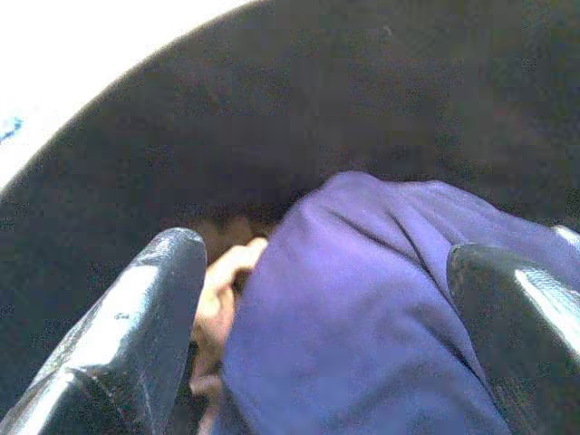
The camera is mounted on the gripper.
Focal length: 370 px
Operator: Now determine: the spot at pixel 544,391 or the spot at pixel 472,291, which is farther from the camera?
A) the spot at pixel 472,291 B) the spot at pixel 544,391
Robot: A
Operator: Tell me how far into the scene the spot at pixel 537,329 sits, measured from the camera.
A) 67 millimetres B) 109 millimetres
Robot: A
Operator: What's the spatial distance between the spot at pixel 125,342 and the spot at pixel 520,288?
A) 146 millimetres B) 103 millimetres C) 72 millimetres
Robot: C
